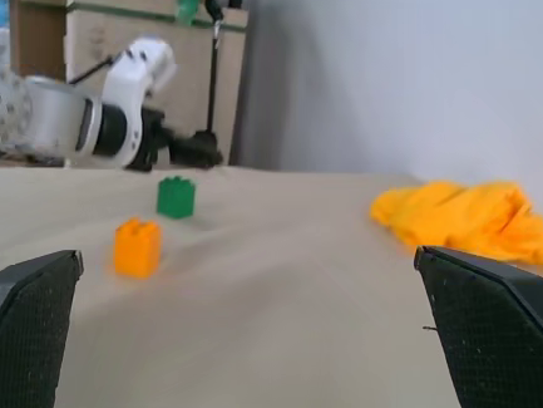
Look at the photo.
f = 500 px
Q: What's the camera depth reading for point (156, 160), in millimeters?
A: 467mm.
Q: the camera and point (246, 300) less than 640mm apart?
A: Yes.
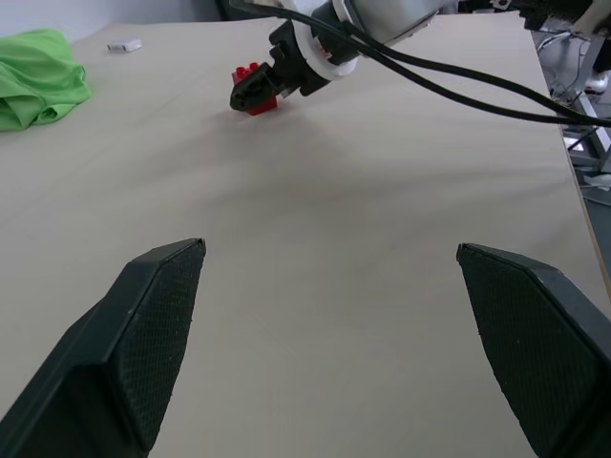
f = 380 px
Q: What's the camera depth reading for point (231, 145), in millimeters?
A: 353mm.
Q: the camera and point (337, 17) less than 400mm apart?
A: Yes.
